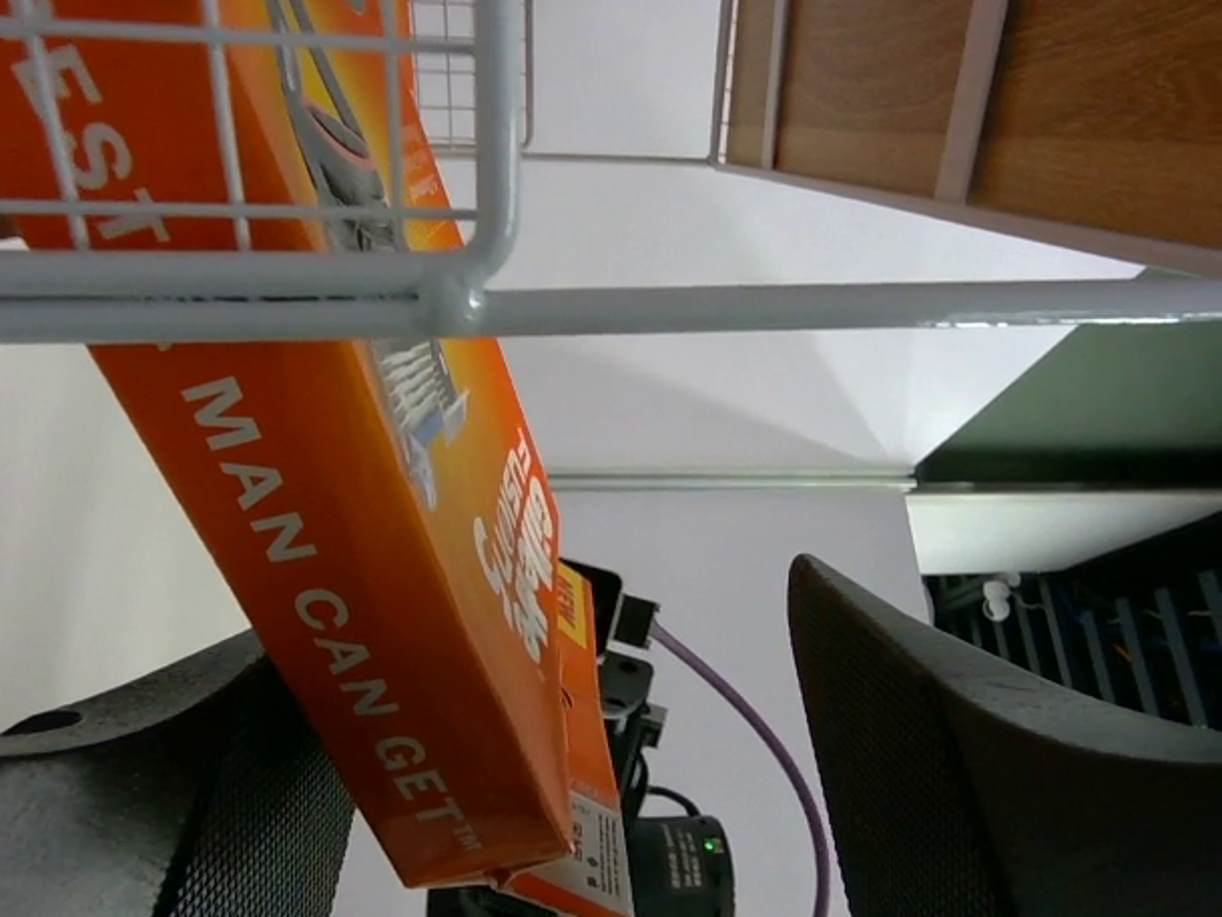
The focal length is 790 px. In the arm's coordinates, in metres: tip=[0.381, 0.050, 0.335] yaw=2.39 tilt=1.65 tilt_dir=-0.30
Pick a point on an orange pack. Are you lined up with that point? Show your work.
Orange pack: pixel (360, 482)
Spot straight below the gripper: (550, 575)
Error right in the picture ≈ 0.056 m, ignoring height (the point only appears left of the landing spot because of the viewpoint)
Error up in the picture ≈ -0.046 m, ignoring height (the point only appears above the landing spot because of the viewpoint)
Picture right, in the arm's axes = (cos(yaw), sin(yaw)) = (cos(2.39), sin(2.39)) = (-0.731, 0.683)
Picture up, in the arm's axes = (-sin(yaw), cos(yaw)) = (-0.683, -0.731)
Move = error right · picture right + error up · picture up = 0.056 · (-0.731, 0.683) + (-0.046) · (-0.683, -0.731) = (-0.010, 0.072) m
New position = tip + move = (0.381, 0.050) + (-0.010, 0.072) = (0.371, 0.122) m
Length of the move = √((-0.010)² + 0.072²) = 0.073 m
Lined up (within 0.02 m)? 0.073 ≥ 0.02, so no
